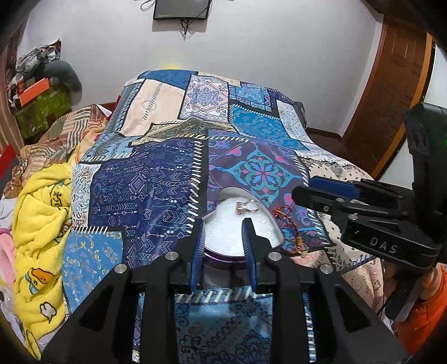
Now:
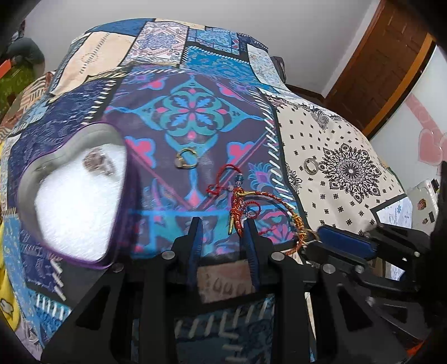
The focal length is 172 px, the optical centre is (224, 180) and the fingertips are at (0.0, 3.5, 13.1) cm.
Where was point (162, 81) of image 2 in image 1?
[239, 149]
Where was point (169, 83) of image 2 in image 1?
[244, 151]
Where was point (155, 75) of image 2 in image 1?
[230, 142]
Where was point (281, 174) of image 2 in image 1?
[313, 211]
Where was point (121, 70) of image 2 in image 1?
[199, 132]
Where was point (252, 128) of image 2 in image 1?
[296, 184]
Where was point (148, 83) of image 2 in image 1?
[230, 150]
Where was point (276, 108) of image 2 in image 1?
[308, 168]
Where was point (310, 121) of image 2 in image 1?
[330, 173]
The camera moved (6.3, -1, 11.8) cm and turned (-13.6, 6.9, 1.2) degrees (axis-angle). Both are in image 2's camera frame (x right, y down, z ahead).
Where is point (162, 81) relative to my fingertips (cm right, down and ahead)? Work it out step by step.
In image 1: (239, 149)
Lens distortion: too large to triangulate
Depth ~ 17.2 cm
Right of the camera ~ -7.4 cm
Down from the camera ~ -11.8 cm
From the fingertips = (right, down, depth) - fingertips = (-7.4, -11.8, 17.2) - (0.0, 3.5, 13.1) = (-7.4, -15.3, 4.1) cm
Is that point where the fingertips would close? no
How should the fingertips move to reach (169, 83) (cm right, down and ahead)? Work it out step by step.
In image 1: (244, 151)
Lens distortion: too large to triangulate
Depth ~ 17.4 cm
Right of the camera ~ -6.5 cm
Down from the camera ~ -11.5 cm
From the fingertips = (right, down, depth) - fingertips = (-6.5, -11.5, 17.4) - (0.0, 3.5, 13.1) = (-6.5, -15.0, 4.3) cm
Is that point where the fingertips would close? no
